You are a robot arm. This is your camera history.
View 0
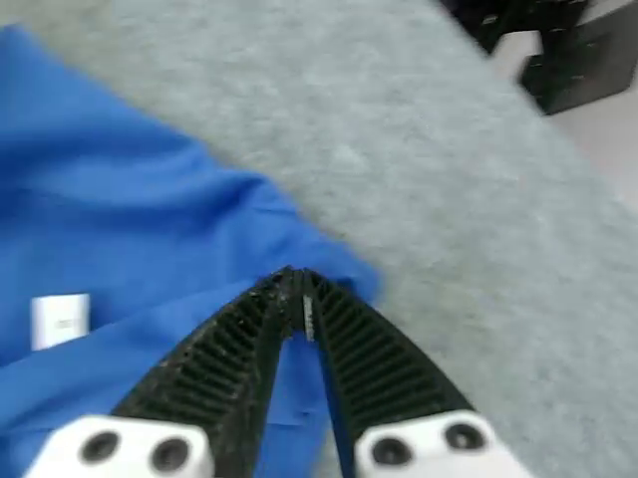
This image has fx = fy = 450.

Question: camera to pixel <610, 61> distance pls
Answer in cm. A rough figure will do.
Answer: That's 96 centimetres.

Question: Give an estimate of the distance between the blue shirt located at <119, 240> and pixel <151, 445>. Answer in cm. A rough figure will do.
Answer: Just about 13 centimetres.

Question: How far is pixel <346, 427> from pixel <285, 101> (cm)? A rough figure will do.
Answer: About 18 centimetres, straight-line.

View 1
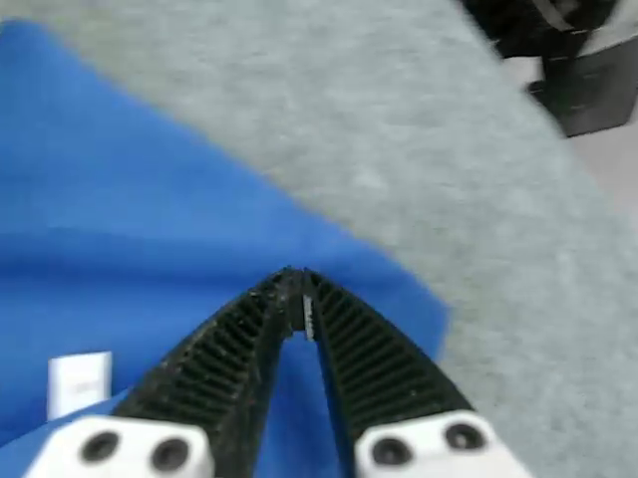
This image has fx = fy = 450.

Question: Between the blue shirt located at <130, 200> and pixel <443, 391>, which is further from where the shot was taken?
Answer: Looks like the blue shirt located at <130, 200>.

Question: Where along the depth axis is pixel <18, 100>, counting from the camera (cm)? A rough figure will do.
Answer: It's 15 centimetres away.

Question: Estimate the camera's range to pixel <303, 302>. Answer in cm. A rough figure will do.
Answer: I'd say 13 centimetres.

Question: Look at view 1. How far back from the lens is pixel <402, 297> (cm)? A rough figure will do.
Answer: I'd estimate 21 centimetres.

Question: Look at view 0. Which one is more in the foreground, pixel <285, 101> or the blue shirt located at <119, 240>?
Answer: the blue shirt located at <119, 240>

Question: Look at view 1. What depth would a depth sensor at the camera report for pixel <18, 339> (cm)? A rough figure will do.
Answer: The depth is 14 centimetres.

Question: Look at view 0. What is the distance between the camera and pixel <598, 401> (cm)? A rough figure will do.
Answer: Maybe 29 centimetres.

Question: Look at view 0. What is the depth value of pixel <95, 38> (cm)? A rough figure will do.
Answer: About 20 centimetres from the camera.

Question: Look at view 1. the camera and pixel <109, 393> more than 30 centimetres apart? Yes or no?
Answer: no

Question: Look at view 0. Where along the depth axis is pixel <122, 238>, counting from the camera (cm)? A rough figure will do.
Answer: Approximately 19 centimetres.

